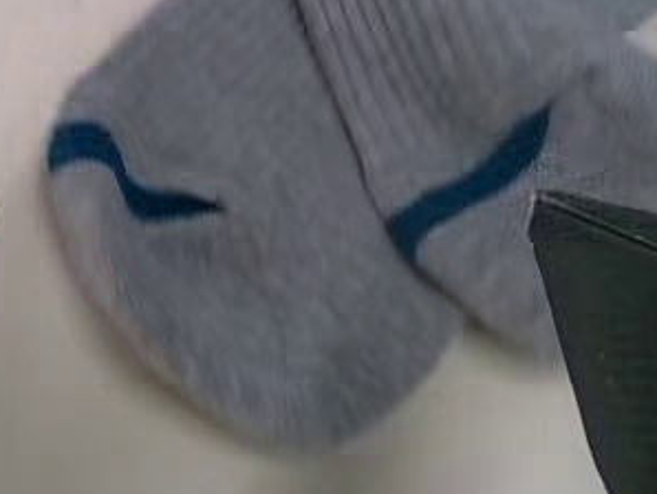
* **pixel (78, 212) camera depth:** 0.143m.
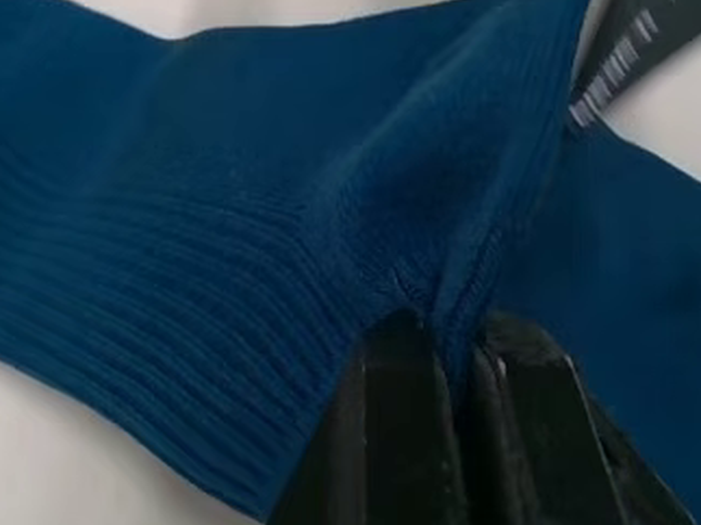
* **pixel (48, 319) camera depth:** 0.147m.
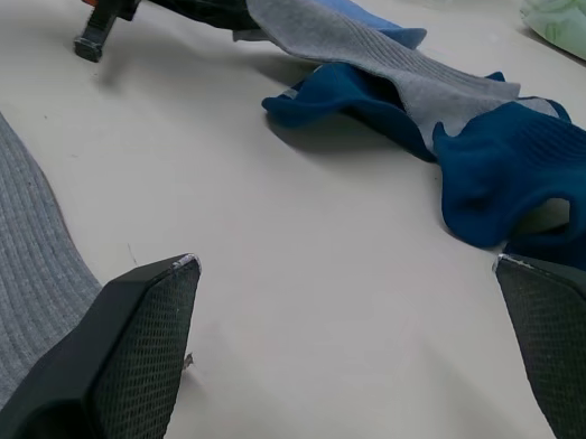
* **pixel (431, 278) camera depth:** 0.178m.
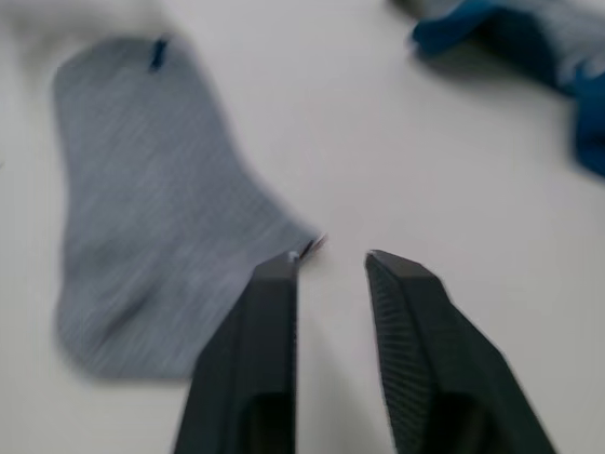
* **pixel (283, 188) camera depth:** 0.181m.
